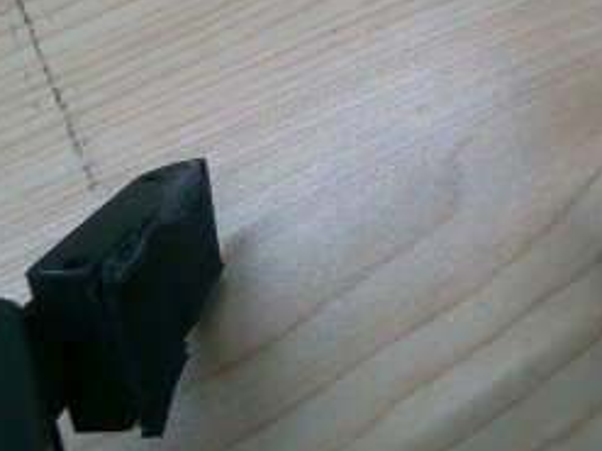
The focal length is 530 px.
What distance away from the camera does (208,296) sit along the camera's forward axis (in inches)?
4.24

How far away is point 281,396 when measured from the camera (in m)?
0.100

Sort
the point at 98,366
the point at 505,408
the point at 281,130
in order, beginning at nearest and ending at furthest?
the point at 98,366
the point at 505,408
the point at 281,130

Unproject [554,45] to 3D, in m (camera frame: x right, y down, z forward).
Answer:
(0.062, -0.044, 0.119)

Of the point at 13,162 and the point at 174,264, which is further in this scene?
the point at 13,162

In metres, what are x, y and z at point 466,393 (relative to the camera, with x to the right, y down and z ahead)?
(0.030, 0.031, 0.095)

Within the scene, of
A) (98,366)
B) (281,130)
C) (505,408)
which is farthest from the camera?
(281,130)

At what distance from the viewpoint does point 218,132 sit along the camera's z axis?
0.123 meters

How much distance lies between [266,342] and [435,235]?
0.039 m

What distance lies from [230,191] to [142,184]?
0.030 m

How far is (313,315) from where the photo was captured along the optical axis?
10.4 cm

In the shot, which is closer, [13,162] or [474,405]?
[474,405]

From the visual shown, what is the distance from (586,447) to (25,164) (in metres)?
0.128

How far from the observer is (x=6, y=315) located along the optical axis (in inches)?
2.72

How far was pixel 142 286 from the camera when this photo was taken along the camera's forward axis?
75 millimetres

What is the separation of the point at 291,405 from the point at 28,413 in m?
0.052

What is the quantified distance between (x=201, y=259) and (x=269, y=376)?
2.7 centimetres

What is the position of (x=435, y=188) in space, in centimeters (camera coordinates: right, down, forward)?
(2.9, -0.8, 11.0)

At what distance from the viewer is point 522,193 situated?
10.7cm

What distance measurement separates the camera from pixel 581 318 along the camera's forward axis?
96 mm

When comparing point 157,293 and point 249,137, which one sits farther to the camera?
point 249,137

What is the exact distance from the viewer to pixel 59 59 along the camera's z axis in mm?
136

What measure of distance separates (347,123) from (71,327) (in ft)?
0.236
